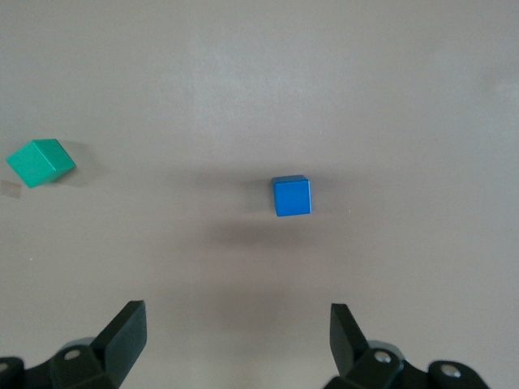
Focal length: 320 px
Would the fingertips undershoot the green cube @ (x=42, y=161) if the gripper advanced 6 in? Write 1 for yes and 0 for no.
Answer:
1
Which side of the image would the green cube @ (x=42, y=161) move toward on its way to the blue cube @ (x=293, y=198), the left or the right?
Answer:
Right
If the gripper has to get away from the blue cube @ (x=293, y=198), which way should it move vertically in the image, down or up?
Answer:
Down
